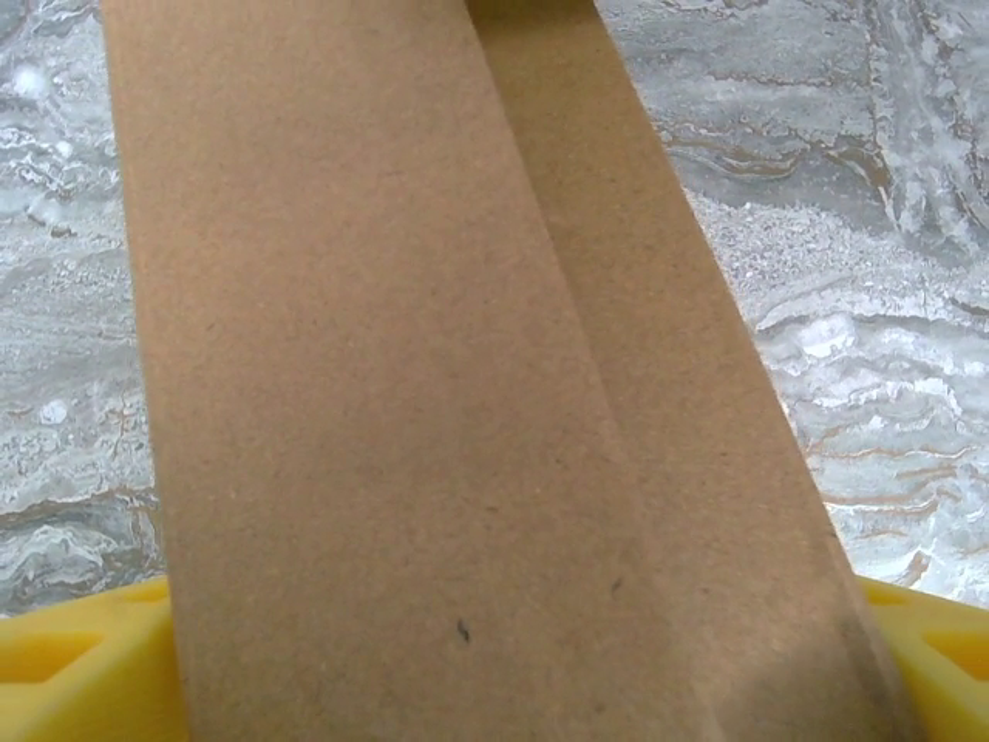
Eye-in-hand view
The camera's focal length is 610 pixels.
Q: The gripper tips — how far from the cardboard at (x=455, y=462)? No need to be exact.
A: approximately 4 cm
